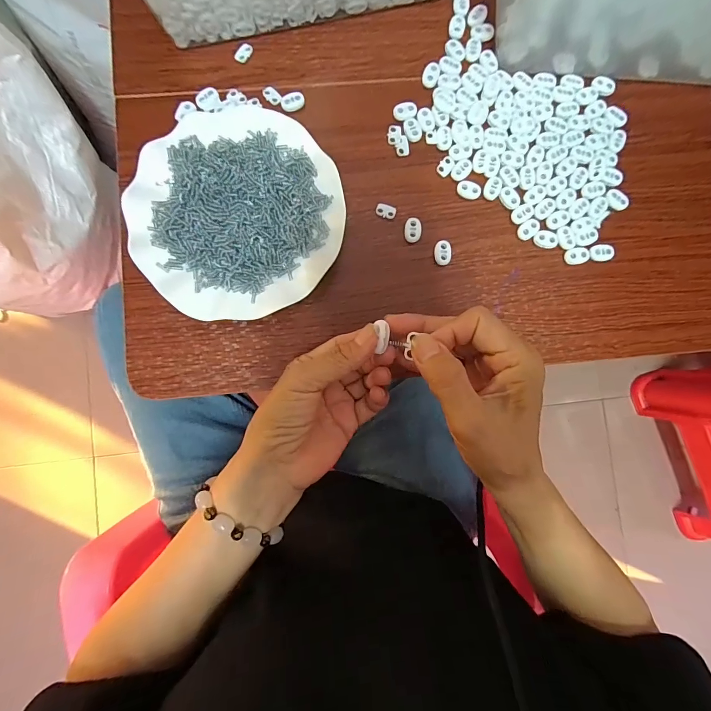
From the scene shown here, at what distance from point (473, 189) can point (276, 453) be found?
11.60 inches

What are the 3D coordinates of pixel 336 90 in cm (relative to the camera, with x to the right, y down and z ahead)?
(-1.8, -25.6, 35.1)

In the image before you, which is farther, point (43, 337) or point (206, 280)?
point (43, 337)

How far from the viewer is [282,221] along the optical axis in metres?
0.324

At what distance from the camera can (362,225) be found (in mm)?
345

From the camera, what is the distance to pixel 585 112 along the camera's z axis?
35.1cm

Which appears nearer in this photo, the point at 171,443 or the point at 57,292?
the point at 171,443

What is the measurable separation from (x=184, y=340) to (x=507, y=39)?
16.55 inches

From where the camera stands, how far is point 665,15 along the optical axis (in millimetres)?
352

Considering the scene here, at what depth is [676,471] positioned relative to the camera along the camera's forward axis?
2.775ft

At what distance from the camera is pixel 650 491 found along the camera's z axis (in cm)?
85.6

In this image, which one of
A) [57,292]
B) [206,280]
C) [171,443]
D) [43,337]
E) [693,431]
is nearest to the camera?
[206,280]

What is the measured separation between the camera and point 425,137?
34.8 cm

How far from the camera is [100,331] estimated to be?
0.408 metres

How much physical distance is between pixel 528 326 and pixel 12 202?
71.1 cm

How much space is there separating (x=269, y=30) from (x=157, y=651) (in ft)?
1.726

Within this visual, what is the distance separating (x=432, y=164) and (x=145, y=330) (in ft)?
1.015

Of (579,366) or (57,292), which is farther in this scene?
(579,366)

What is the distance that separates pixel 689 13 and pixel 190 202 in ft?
1.657

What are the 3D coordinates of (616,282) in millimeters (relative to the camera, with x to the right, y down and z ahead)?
(249, -69, 346)

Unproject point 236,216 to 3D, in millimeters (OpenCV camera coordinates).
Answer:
(-106, -124, 324)

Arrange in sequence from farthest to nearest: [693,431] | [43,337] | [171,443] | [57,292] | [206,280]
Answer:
[43,337], [693,431], [57,292], [171,443], [206,280]

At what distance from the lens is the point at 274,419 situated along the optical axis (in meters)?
0.229
